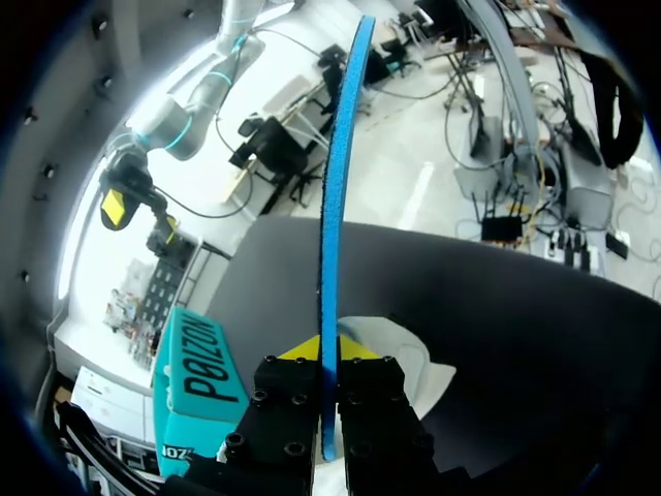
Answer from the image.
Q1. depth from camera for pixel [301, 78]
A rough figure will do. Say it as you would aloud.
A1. One hundred eight inches.

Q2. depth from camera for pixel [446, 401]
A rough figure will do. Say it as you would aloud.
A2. Six inches.

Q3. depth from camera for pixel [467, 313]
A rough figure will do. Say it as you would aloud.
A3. Seven inches.

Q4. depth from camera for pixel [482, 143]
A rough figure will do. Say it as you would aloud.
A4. Twenty-eight inches.

